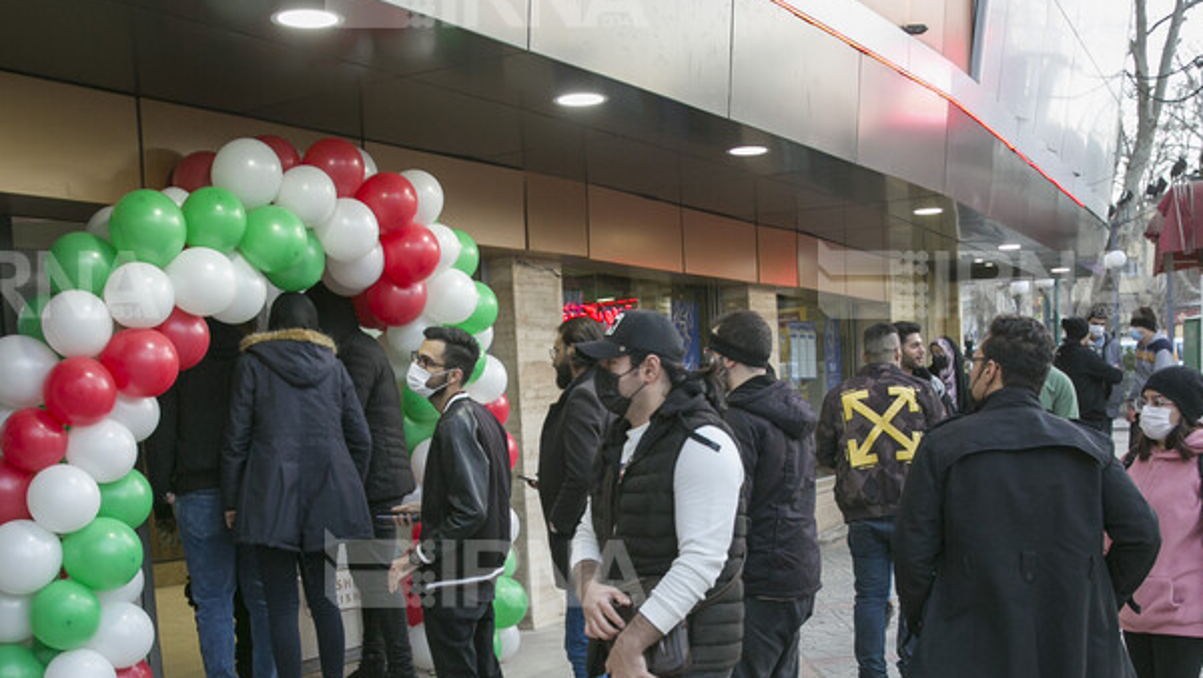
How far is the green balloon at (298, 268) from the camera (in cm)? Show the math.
Opposite edges: (316, 235), (273, 284)
True size ≈ 28.2 cm
Size in the image = sqrt((316 - 273)^2 + (284 - 235)^2) = 65 px
Focal length ≈ 1330 px
Depth = focal length * true size / size in the image = 1330 * 28.2 / 65 = 577.0 cm
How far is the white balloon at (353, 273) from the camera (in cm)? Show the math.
Opposite edges: (322, 279), (384, 264)
True size ≈ 29.1 cm
Size in the image = sqrt((384 - 322)^2 + (279 - 264)^2) = 64 px
Depth = focal length * true size / size in the image = 1330 * 29.1 / 64 = 604.7 cm
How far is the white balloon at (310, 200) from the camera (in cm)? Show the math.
Opposite edges: (282, 173), (333, 211)
True size ≈ 26.8 cm
Size in the image = sqrt((333 - 282)^2 + (211 - 173)^2) = 64 px
Depth = focal length * true size / size in the image = 1330 * 26.8 / 64 = 556.9 cm
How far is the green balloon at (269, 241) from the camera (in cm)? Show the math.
Opposite edges: (273, 204), (273, 277)
True size ≈ 30.1 cm
Size in the image = 277 - 204 = 73 px
Depth = focal length * true size / size in the image = 1330 * 30.1 / 73 = 548.4 cm
